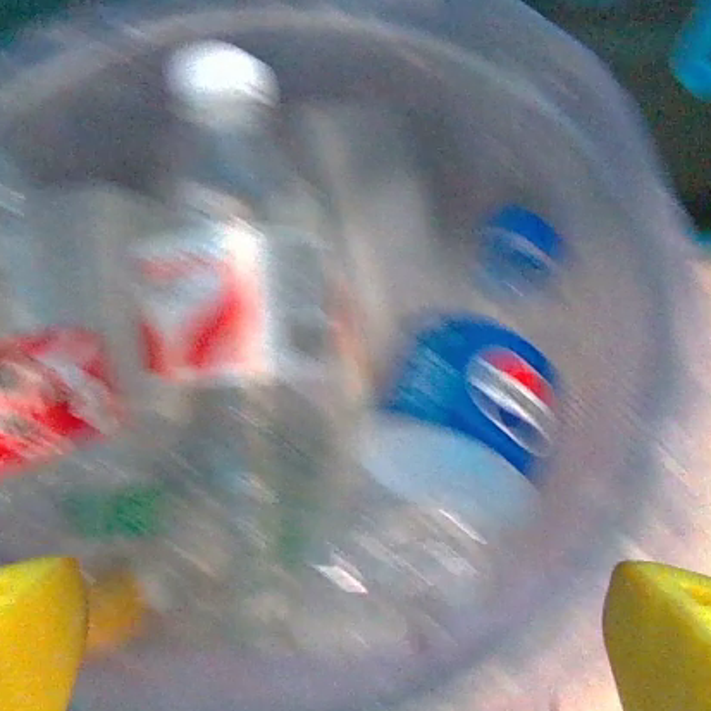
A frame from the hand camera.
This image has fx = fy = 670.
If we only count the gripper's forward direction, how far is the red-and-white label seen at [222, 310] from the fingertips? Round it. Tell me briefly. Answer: About 0.13 m along the axis.
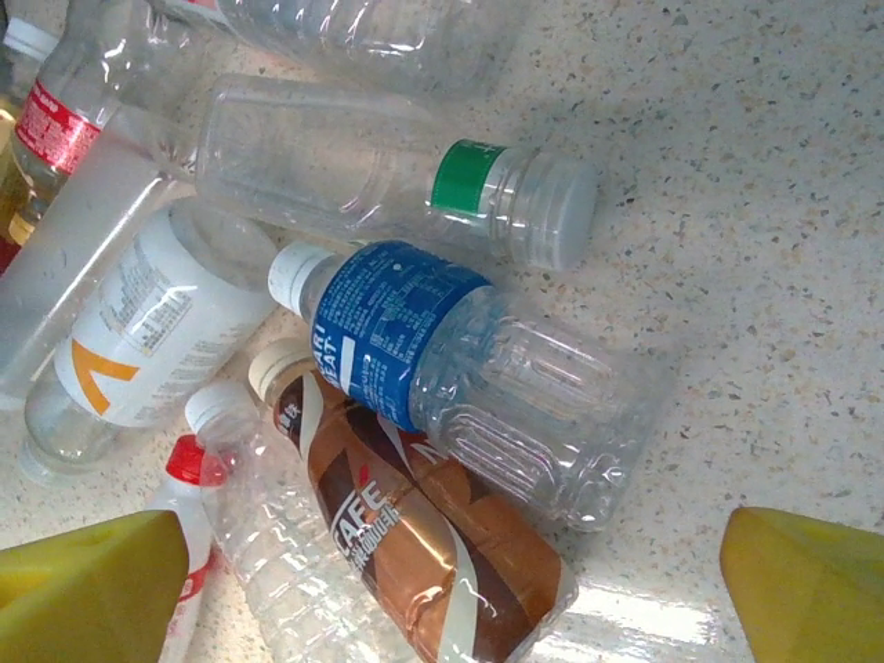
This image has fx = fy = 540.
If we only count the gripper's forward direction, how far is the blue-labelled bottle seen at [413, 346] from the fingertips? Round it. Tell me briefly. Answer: About 0.09 m along the axis.
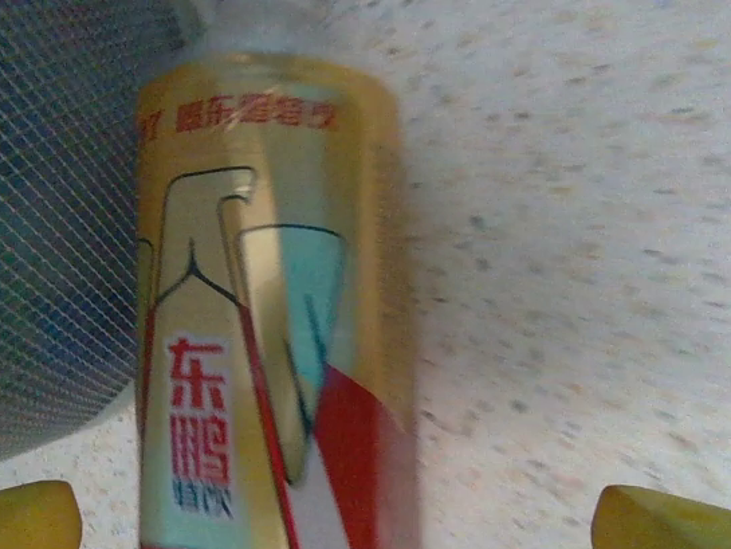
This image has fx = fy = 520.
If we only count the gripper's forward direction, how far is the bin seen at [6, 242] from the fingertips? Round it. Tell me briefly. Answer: About 0.04 m along the axis.
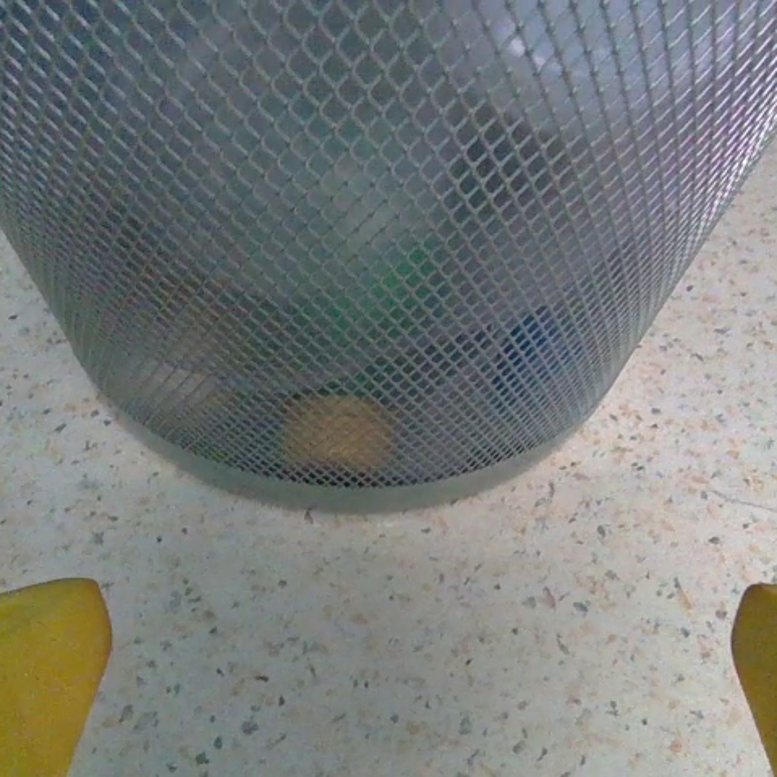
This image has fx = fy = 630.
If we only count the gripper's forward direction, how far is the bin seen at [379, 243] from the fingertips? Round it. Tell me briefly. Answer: About 0.04 m along the axis.
